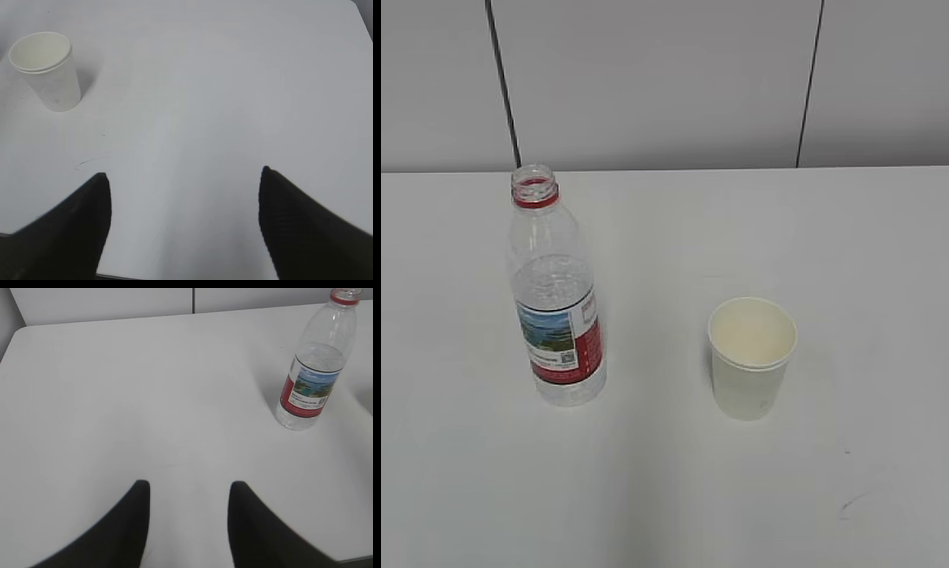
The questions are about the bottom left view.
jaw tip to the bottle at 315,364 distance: 30 centimeters.
